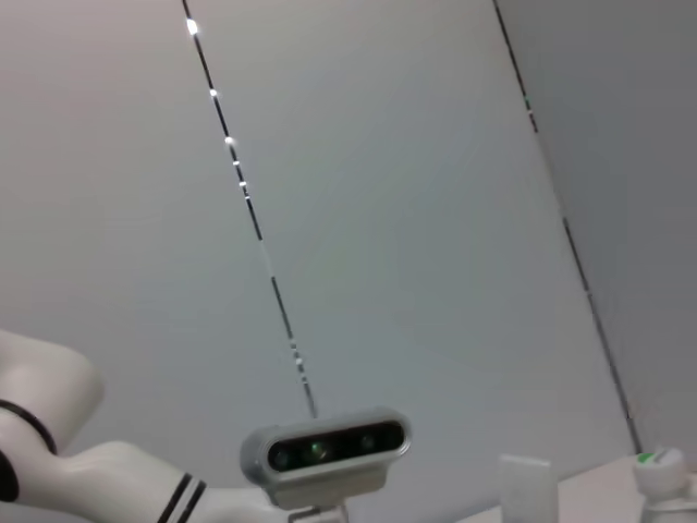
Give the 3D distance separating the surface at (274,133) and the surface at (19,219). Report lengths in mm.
335 mm.
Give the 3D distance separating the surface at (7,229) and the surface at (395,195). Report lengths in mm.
493 mm.
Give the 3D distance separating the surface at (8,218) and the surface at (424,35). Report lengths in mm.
587 mm.
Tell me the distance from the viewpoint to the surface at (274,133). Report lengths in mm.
872 mm.
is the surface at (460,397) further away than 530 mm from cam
Yes.
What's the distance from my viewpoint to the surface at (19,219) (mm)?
825 mm.
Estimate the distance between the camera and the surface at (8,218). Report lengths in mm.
825 mm.
